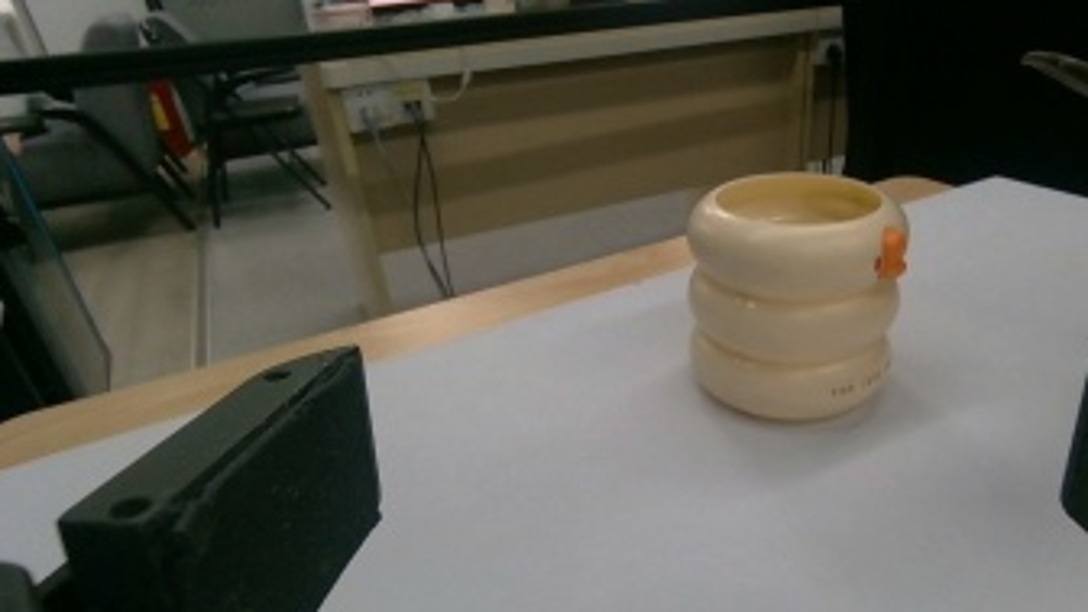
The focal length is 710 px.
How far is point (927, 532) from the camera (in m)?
0.280
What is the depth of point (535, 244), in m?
1.725
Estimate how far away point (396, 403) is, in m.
0.383
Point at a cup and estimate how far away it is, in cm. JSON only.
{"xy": [798, 296], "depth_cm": 30.8}
